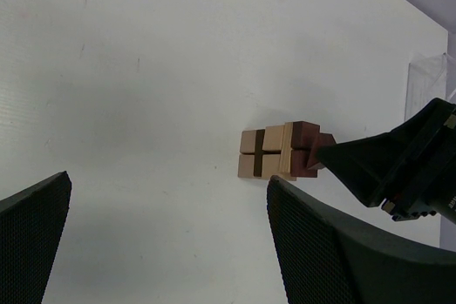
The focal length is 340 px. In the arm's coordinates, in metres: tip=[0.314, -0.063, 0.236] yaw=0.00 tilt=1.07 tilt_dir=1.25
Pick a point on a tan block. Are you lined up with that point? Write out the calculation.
Tan block: at (273, 131)
Where the gripper would land if it went straight down: (64, 174)
Gap right in the image ≈ 0.228 m
Gap up in the image ≈ 0.053 m
Image right, in the arm's axes = (cos(yaw), sin(yaw)) = (cos(0.00), sin(0.00)) = (1.000, 0.000)
Image up, in the arm's axes = (-sin(yaw), cos(yaw)) = (0.000, 1.000)
Move = gap right × image right + gap up × image up = 0.228 × (1.000, 0.000) + 0.053 × (0.000, 1.000) = (0.228, 0.053) m
New position = tip + move = (0.314, -0.063) + (0.228, 0.053) = (0.542, -0.010) m
Length of the move = √(0.228² + 0.053²) = 0.234 m
Lined up (within 0.02 m)? 0.234 ≥ 0.02, so no
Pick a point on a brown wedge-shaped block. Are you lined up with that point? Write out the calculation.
Brown wedge-shaped block: at (304, 131)
Where the gripper would land if it went straight down: (64, 174)
Gap right in the image ≈ 0.234 m
Gap up in the image ≈ 0.049 m
Image right, in the arm's axes = (cos(yaw), sin(yaw)) = (cos(0.00), sin(0.00)) = (1.000, 0.000)
Image up, in the arm's axes = (-sin(yaw), cos(yaw)) = (0.000, 1.000)
Move = gap right × image right + gap up × image up = 0.234 × (1.000, 0.000) + 0.049 × (0.000, 1.000) = (0.234, 0.049) m
New position = tip + move = (0.314, -0.063) + (0.234, 0.049) = (0.548, -0.014) m
Length of the move = √(0.234² + 0.049²) = 0.239 m
Lined up (within 0.02 m)? 0.239 ≥ 0.02, so no
